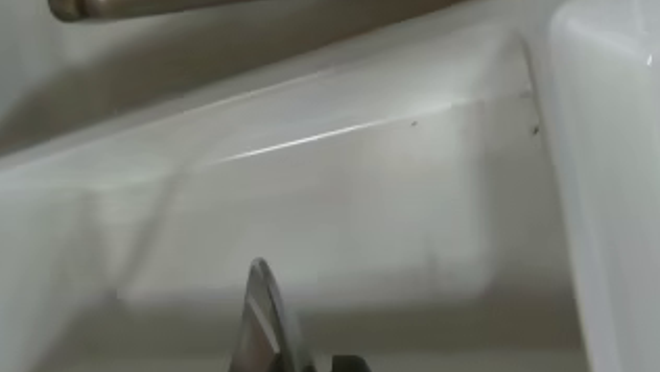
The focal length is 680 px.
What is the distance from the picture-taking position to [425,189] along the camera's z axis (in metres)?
0.210

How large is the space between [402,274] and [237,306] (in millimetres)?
71

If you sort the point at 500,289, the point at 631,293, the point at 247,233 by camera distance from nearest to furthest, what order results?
the point at 631,293, the point at 500,289, the point at 247,233

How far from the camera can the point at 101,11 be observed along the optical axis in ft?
0.882

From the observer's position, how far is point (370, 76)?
0.179 m

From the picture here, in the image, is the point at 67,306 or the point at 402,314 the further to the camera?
the point at 67,306

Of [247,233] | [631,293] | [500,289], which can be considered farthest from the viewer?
[247,233]

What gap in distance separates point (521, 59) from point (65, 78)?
8.05 inches

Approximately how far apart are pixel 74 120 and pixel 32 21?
48 mm

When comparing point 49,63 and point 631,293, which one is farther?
point 49,63

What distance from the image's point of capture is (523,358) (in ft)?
0.649

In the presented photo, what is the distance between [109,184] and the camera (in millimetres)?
283

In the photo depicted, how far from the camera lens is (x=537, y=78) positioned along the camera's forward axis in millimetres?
143

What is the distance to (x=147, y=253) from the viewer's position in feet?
0.911

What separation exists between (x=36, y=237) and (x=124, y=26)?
0.323ft

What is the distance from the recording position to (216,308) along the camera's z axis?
261 mm

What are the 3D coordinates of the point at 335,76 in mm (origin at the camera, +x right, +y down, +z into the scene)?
(1, -29, 176)

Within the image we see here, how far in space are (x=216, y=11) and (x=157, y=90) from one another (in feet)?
0.138

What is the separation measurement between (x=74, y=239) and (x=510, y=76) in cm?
20.3

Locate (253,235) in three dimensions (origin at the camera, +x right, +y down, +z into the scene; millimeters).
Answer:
(-28, 17, 248)

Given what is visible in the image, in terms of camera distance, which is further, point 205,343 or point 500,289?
point 205,343

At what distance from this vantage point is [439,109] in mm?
204

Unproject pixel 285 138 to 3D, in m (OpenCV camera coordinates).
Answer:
(-0.016, -0.017, 0.233)
